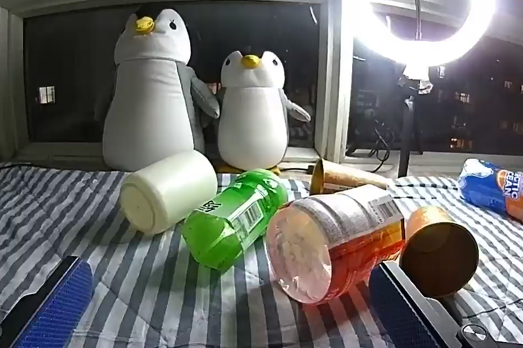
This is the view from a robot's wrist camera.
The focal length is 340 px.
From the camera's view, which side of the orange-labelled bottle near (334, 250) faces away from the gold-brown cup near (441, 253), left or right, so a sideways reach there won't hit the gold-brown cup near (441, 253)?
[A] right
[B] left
B
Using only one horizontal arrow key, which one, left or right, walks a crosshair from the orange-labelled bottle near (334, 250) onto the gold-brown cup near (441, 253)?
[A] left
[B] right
B
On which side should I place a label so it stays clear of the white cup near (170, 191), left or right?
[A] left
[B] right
B
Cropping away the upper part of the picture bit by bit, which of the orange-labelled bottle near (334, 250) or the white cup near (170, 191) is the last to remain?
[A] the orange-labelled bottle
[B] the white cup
A
